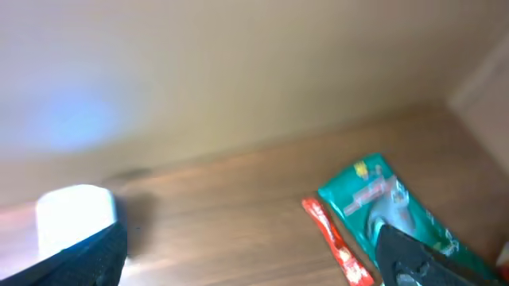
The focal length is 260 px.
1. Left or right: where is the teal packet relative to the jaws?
right
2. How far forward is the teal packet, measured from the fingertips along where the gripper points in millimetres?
about 297 mm
